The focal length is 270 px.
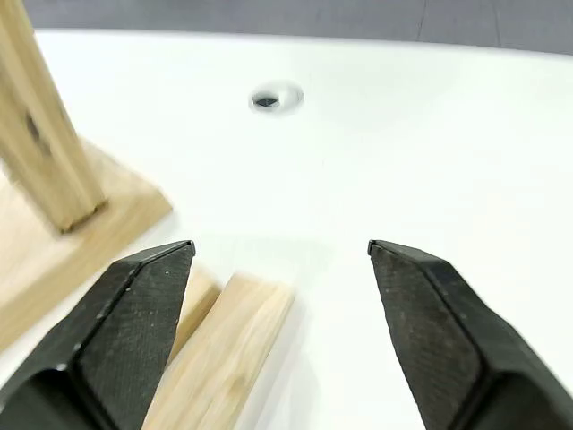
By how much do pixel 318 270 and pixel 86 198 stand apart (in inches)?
6.60

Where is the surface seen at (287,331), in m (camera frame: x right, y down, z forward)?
(0.002, 0.058, 0.158)

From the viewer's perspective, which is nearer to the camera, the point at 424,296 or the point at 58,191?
the point at 424,296

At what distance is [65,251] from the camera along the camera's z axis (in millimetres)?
178

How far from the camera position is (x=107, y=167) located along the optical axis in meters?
0.23

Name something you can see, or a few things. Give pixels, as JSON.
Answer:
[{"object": "standing leg", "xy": [43, 157]}]

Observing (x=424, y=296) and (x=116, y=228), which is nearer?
(x=424, y=296)

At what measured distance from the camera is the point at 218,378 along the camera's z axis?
145 millimetres

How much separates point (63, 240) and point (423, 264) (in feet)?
0.71

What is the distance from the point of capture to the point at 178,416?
0.14 metres

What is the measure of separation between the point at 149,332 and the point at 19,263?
0.17 m

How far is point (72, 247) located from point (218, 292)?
0.331ft

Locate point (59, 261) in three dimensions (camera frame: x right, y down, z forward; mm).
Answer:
(-144, 19, 175)

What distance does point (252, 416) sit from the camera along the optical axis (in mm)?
136

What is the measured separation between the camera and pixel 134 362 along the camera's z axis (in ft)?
0.21

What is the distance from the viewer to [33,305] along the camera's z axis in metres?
0.17

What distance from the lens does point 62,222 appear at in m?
0.18

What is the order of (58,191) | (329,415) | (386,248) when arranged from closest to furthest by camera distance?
1. (386,248)
2. (329,415)
3. (58,191)
